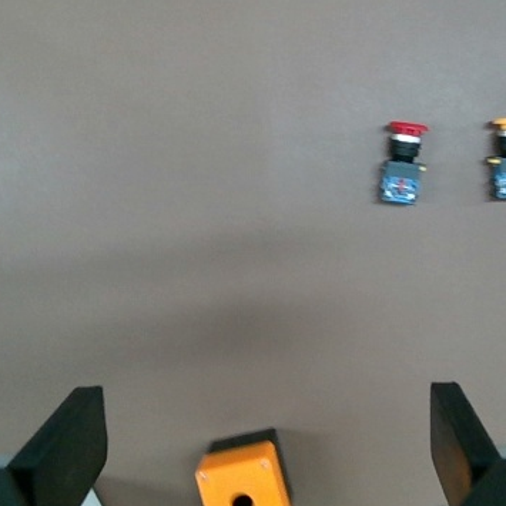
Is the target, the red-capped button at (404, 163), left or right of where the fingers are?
Right for the red-capped button at (404, 163).

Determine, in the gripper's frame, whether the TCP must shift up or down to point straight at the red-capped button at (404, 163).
Move the gripper up.

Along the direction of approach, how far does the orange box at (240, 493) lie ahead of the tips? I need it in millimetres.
Roughly 317 millimetres.

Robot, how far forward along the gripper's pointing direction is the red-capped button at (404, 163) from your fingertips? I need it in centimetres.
Estimated 36.8 centimetres.

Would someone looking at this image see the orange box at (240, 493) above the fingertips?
No.

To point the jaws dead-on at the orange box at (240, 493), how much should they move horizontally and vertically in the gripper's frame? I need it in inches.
The gripper should go 1.8 inches left and 10.1 inches down.

